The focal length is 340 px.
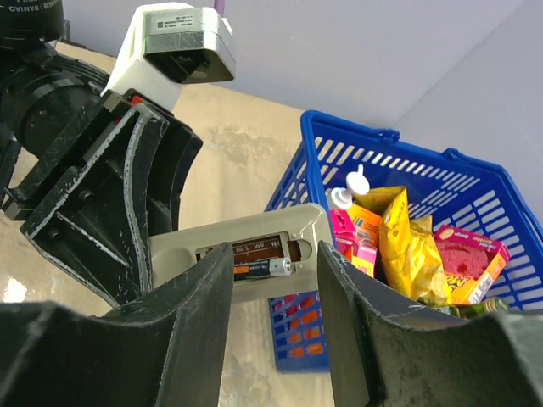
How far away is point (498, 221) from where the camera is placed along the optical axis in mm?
527

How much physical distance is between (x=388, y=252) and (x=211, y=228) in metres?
0.320

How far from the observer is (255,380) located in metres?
0.407

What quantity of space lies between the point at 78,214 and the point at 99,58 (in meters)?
0.482

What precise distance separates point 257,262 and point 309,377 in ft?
1.060

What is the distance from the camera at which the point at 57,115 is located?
7.42 inches

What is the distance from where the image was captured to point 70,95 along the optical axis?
195mm

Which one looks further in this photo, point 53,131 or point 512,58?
point 512,58

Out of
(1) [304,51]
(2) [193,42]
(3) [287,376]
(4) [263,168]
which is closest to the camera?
(2) [193,42]

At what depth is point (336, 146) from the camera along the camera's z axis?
1.381ft

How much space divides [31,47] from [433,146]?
2.436ft

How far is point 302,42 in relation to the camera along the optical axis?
634 mm

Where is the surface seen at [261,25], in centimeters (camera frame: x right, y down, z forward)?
(-2.9, -32.9, 59.3)

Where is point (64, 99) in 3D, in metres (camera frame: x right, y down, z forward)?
(-0.125, -0.064, 0.192)

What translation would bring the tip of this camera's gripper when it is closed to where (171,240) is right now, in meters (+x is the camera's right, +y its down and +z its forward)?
(-0.061, 0.001, 0.045)

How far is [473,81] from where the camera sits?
0.678 meters

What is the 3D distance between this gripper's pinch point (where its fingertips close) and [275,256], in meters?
0.034

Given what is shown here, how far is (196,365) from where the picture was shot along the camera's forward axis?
0.247 feet

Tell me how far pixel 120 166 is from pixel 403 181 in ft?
1.406

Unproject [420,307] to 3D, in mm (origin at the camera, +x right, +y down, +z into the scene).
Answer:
(34, 24, 80)

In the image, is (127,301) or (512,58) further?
(512,58)

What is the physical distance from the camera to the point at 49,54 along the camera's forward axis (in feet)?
0.658

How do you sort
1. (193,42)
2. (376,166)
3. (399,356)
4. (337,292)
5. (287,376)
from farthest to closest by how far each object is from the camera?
1. (376,166)
2. (287,376)
3. (193,42)
4. (337,292)
5. (399,356)

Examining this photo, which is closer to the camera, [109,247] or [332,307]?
[332,307]

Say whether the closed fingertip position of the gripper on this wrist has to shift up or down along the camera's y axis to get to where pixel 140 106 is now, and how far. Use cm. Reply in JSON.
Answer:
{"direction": "up", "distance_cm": 7.0}

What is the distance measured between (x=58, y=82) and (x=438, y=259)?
0.506 meters

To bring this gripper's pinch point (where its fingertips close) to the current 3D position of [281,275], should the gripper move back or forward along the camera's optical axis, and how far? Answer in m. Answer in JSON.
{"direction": "forward", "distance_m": 0.030}
